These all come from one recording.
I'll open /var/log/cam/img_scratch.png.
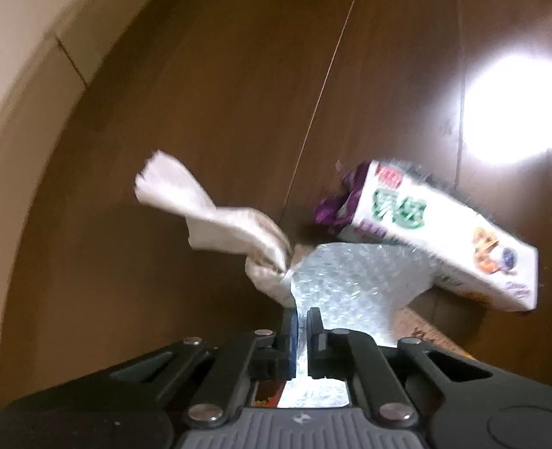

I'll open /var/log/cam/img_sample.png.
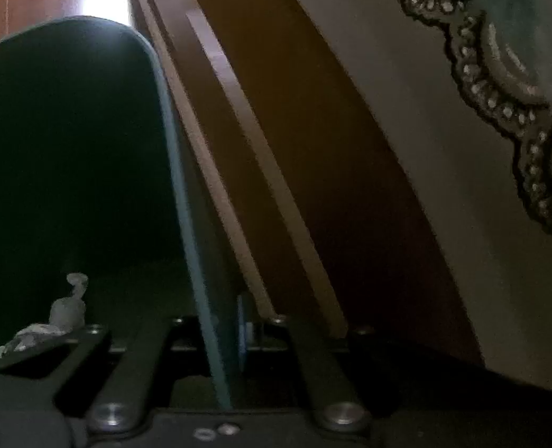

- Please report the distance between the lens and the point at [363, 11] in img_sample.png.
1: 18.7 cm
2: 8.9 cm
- 1
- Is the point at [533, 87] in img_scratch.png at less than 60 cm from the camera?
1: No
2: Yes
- 2
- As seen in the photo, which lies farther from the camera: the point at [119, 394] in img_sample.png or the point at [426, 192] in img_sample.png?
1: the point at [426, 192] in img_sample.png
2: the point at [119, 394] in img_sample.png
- 1
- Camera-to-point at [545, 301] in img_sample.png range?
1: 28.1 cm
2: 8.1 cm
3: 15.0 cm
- 3
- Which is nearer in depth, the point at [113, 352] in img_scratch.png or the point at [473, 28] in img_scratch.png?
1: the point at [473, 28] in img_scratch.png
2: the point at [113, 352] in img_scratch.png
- 2
